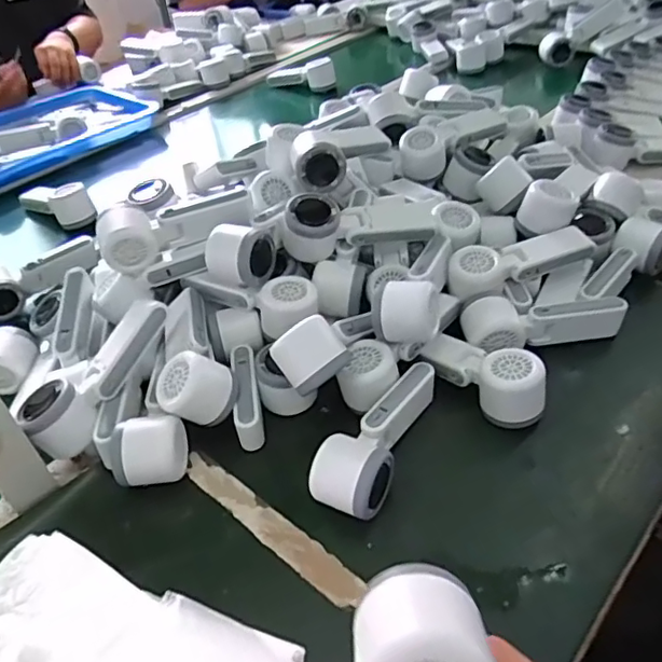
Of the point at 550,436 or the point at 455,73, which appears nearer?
the point at 550,436

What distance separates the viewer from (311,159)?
66.8 cm

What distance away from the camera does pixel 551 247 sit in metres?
0.659

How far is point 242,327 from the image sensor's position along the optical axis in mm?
618

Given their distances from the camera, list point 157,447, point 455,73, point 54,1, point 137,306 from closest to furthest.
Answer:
point 157,447
point 137,306
point 455,73
point 54,1

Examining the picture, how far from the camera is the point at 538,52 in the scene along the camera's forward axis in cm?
124.7

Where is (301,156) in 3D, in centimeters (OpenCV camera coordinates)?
(-3.3, -19.5, 67.1)

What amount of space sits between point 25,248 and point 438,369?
1264 mm

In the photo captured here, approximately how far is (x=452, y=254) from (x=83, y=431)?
1.345ft

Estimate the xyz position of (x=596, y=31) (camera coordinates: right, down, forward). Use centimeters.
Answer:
(52.6, -59.2, 118.7)

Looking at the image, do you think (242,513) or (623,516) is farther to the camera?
(242,513)

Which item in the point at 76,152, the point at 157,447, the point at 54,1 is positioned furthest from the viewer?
the point at 54,1

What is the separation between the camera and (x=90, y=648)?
1.263 ft

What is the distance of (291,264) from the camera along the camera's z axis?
0.660 m

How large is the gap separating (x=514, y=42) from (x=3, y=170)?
3.476ft

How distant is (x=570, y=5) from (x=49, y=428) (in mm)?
1289

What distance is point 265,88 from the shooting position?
137.1cm

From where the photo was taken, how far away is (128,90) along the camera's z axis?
125.9 cm

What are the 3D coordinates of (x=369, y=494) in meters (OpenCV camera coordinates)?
(0.030, 0.129, 0.475)

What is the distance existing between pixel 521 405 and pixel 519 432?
0.106 ft

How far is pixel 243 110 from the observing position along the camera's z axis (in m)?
1.433

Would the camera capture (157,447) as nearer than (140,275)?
Yes

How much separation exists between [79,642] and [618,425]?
1.555ft
